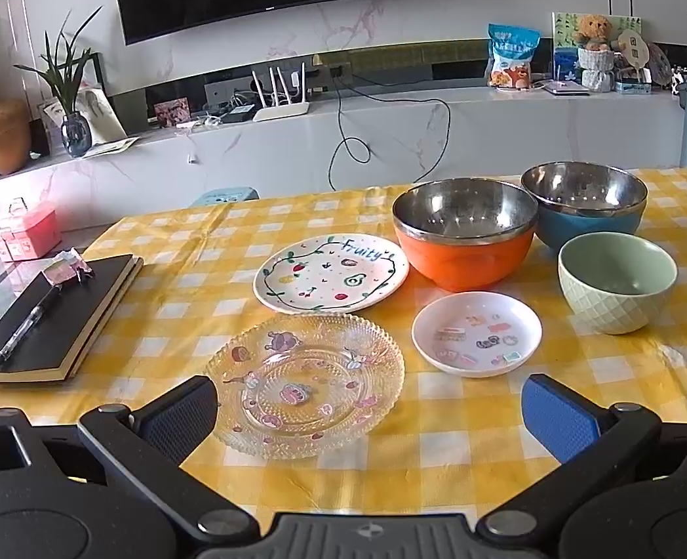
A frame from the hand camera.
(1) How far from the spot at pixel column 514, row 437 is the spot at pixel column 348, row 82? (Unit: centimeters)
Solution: 176.1
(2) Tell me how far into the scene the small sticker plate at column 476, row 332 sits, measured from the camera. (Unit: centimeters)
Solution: 37.7
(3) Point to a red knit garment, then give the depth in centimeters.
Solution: red knit garment not found
